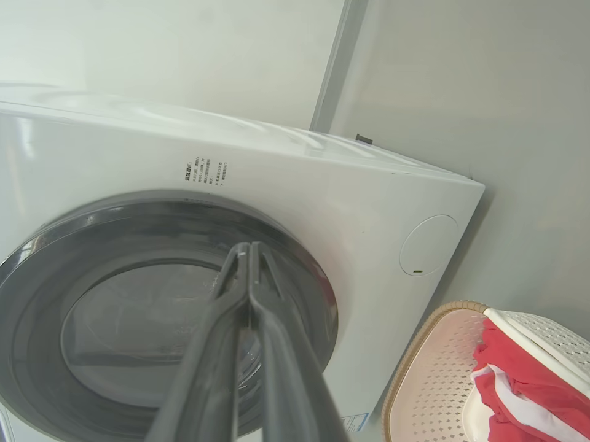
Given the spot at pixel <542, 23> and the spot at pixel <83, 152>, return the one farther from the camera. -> The spot at pixel <542, 23>
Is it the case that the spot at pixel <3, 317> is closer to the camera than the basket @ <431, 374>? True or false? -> True
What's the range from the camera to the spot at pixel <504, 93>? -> Around 0.553 m
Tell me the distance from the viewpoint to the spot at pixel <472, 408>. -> Around 0.476 m
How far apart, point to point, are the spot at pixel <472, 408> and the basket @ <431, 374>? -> Around 0.089 m
